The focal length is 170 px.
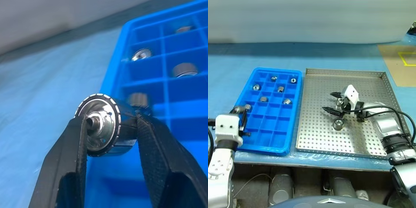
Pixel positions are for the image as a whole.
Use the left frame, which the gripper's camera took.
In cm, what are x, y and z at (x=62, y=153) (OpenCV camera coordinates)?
(-1.6, 1.9, 6.5)

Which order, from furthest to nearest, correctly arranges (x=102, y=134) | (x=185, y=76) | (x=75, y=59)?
1. (x=75, y=59)
2. (x=185, y=76)
3. (x=102, y=134)

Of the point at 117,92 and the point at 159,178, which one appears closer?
the point at 159,178

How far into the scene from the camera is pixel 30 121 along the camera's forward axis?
30.4cm

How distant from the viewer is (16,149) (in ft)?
0.85

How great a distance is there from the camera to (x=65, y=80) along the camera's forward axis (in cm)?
37.9

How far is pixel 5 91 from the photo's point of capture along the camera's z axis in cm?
45.8

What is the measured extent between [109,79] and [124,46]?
7.5 cm

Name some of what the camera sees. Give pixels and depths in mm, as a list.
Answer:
- roller (102, 125): 92 mm

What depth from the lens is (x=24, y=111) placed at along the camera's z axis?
1.112 ft

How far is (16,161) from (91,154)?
0.20 metres

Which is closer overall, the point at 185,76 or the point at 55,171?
the point at 55,171

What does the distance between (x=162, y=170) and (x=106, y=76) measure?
6.01 inches

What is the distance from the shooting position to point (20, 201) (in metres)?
0.19

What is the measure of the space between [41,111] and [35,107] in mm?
27

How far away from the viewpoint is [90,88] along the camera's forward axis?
31.6 centimetres

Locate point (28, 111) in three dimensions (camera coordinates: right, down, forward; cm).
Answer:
(-15.2, 1.6, 33.3)

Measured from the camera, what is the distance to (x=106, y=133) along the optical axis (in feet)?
0.29
